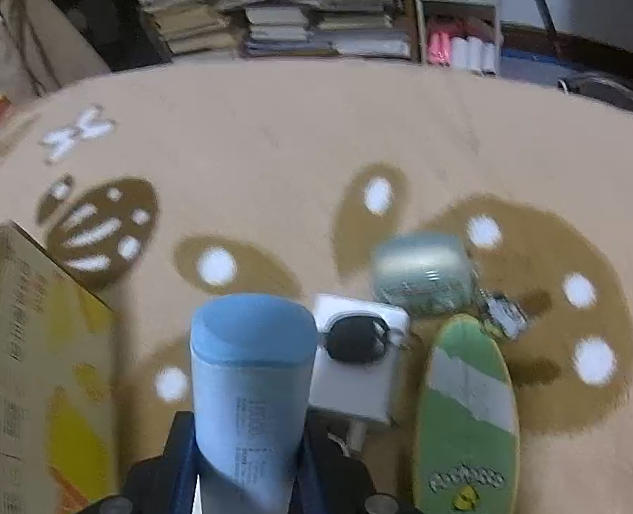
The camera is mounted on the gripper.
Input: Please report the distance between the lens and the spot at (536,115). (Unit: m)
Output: 0.335
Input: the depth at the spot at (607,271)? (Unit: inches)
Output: 9.4
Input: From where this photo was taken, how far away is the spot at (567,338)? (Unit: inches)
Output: 8.7
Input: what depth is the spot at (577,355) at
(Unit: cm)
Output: 21.4
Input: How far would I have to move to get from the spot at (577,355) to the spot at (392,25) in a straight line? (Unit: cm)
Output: 97.9
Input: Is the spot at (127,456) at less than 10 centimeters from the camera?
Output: No.
